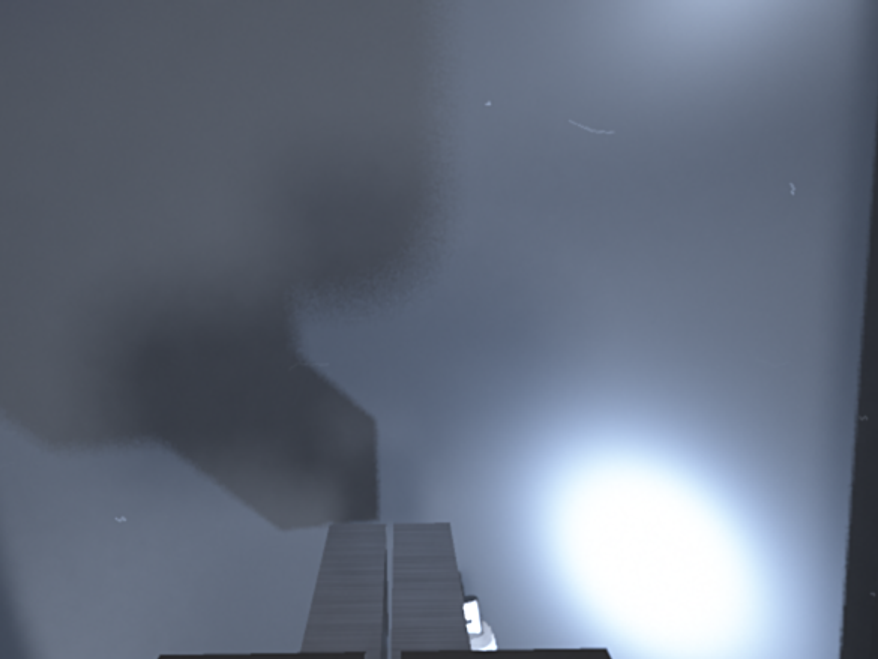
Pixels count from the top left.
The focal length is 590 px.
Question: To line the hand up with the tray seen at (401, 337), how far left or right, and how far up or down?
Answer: right by 0.2 cm and up by 3.3 cm

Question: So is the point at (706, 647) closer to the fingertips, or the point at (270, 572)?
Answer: the point at (270, 572)

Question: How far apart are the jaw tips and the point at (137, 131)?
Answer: 7.3 cm

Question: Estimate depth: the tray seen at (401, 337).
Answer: 9.3 cm

